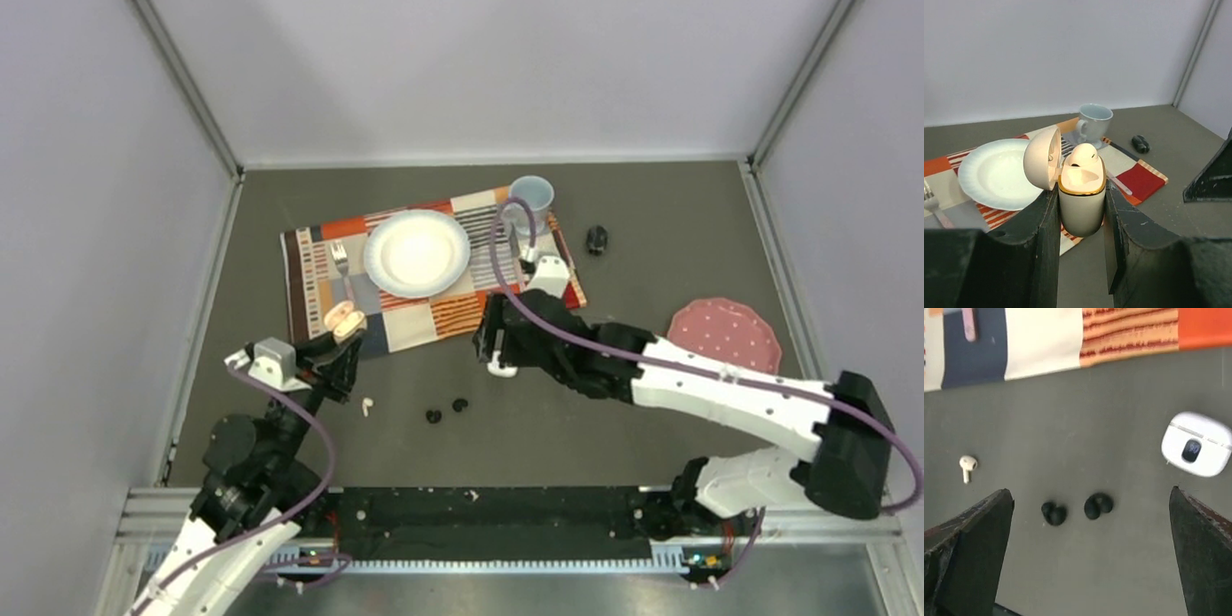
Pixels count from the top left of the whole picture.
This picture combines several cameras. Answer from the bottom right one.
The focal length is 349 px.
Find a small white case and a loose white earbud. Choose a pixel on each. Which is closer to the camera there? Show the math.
Small white case: pixel (1197, 444), depth ≈ 27.1 cm
Loose white earbud: pixel (966, 467), depth ≈ 38.1 cm
Comparison: 27.1 < 38.1
Answer: small white case
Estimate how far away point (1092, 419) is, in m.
0.332
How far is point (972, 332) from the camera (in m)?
0.382
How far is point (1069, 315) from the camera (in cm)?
33.7
